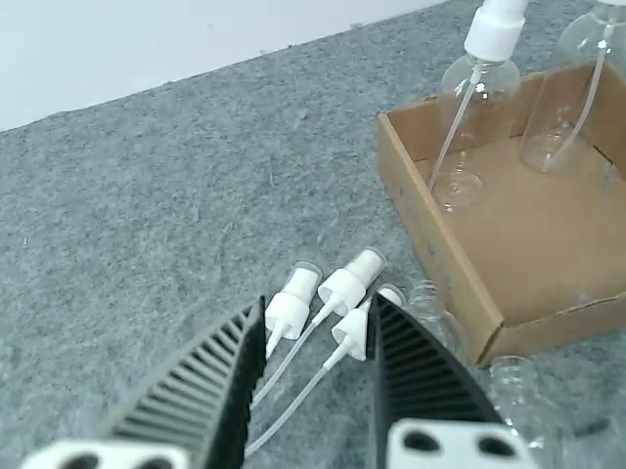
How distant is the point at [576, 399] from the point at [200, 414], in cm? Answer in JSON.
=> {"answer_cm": 18.7}
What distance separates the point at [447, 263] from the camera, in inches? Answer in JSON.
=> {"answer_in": 8.7}
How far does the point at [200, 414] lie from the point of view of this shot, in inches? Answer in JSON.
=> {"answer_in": 3.3}
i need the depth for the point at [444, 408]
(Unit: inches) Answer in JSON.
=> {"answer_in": 3.3}
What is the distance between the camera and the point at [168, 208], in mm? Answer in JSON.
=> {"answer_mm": 298}
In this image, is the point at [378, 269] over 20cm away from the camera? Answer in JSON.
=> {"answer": true}
